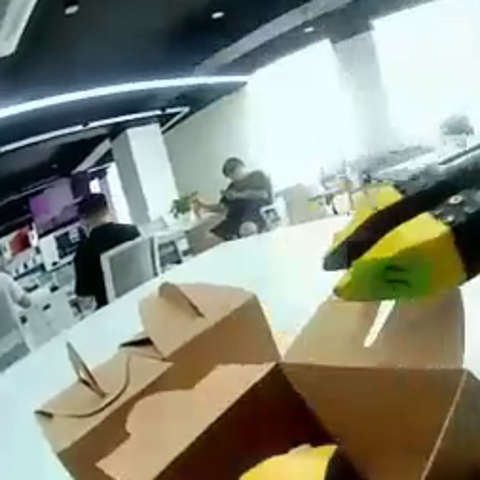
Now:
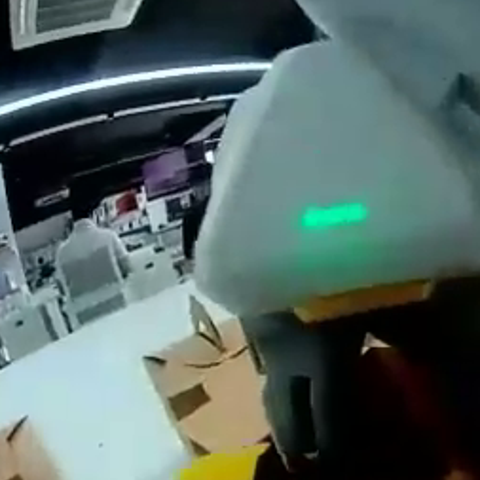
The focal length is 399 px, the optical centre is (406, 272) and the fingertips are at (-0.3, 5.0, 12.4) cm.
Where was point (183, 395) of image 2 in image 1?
[73, 448]
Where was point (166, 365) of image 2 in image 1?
[53, 418]
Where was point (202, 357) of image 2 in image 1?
[85, 406]
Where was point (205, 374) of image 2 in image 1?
[91, 423]
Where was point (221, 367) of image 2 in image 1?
[104, 413]
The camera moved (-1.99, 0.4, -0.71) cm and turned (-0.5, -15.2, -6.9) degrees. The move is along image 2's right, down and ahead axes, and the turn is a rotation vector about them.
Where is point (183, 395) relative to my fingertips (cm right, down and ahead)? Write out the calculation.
Match in image 1: (73, 448)
Lens distortion: too large to triangulate
Estimated depth ≈ 18.6 cm
Right of the camera ≈ -12.2 cm
Down from the camera ≈ 6.7 cm
Offset = (right, down, depth) − fingertips = (-12.2, 6.7, 18.6) − (-0.3, 5.0, 12.4) = (-11.9, 1.7, 6.2) cm
Is that point where the fingertips would close? no
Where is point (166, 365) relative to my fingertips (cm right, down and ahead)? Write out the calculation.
Match in image 1: (53, 418)
Lens distortion: too large to triangulate
Estimated depth ≈ 21.7 cm
Right of the camera ≈ -15.4 cm
Down from the camera ≈ 5.9 cm
Offset = (right, down, depth) − fingertips = (-15.4, 5.9, 21.7) − (-0.3, 5.0, 12.4) = (-15.1, 0.9, 9.3) cm
Is that point where the fingertips would close? no
